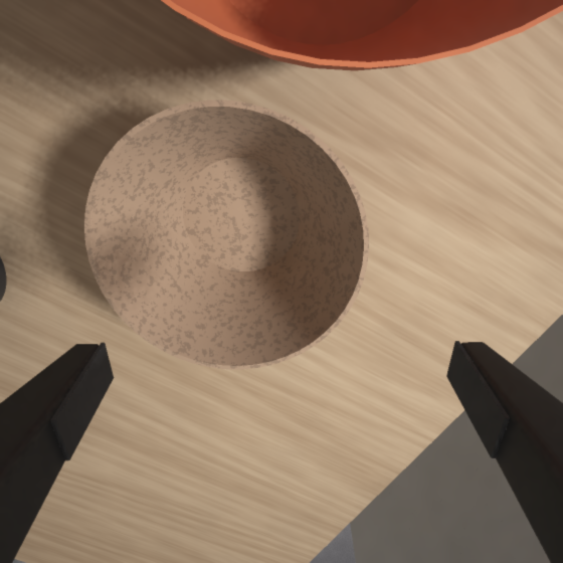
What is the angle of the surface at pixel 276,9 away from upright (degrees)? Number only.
90
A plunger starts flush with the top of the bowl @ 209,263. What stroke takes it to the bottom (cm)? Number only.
7.0
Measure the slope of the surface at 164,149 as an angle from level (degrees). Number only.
65
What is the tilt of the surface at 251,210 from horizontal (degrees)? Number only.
0
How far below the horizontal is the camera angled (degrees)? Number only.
65
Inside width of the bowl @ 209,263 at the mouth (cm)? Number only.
14.3
